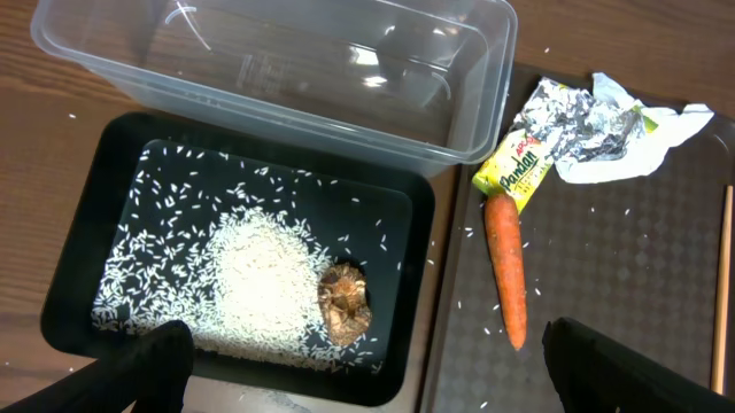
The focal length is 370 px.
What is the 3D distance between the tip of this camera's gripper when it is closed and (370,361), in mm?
244

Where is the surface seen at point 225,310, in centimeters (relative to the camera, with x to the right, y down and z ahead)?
(-12.2, 8.7, 31.3)

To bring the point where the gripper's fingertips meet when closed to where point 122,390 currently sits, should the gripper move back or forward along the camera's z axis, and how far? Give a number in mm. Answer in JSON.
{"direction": "back", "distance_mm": 26}

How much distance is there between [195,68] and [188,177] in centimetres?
10.4

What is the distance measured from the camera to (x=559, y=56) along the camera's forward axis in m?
0.38

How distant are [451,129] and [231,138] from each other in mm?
197

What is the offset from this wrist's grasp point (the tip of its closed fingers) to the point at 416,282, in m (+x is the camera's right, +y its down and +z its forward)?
(0.039, 0.030, 0.215)

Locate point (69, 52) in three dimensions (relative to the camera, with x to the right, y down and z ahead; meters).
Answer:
(-0.194, -0.100, 0.238)

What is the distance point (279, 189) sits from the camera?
33.3 centimetres

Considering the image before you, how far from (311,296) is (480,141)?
0.19 m

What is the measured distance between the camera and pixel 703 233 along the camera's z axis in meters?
0.36

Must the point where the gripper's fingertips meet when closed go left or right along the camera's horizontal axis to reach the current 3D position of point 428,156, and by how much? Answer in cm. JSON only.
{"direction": "right", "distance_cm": 4.2}

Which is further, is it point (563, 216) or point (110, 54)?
point (563, 216)

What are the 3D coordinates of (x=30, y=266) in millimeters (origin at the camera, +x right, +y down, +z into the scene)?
(-284, 50, 308)

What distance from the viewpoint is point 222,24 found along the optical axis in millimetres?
353

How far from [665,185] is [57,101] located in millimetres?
582

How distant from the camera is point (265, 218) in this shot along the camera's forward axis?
1.076 ft

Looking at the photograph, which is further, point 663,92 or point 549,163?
point 663,92

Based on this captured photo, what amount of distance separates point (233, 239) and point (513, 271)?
243 mm

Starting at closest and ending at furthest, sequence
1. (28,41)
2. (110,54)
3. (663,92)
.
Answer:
(110,54), (28,41), (663,92)

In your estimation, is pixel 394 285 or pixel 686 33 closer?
pixel 394 285

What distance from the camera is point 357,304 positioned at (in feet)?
1.01

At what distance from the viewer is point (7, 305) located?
0.30m

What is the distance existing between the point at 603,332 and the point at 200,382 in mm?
358

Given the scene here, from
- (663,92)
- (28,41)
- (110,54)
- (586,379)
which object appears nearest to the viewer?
(586,379)

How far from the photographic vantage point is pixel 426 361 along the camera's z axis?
0.32 metres

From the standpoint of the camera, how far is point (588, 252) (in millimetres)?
351
